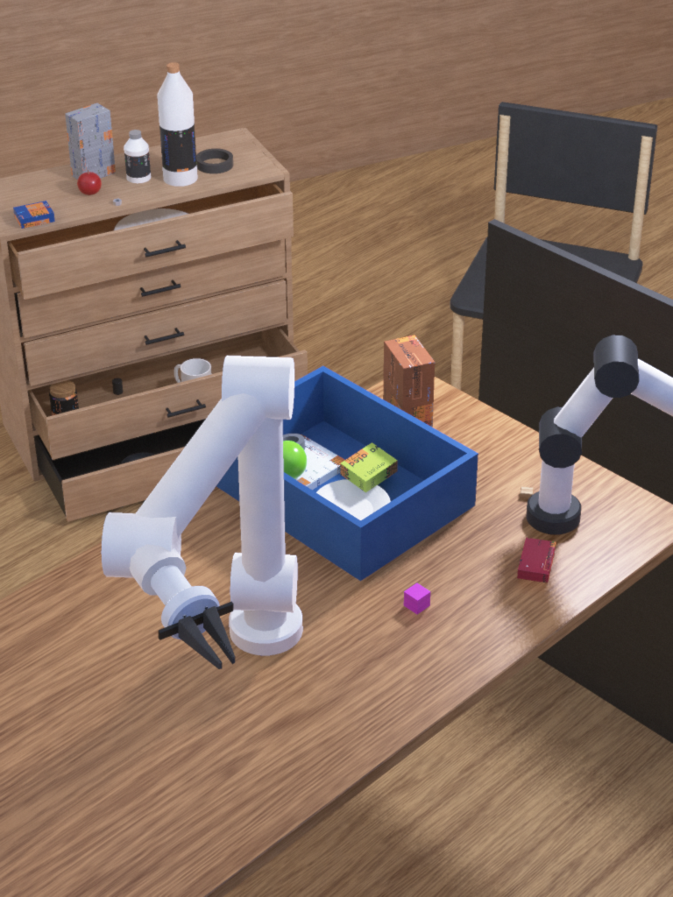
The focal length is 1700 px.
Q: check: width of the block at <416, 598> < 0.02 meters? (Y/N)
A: N
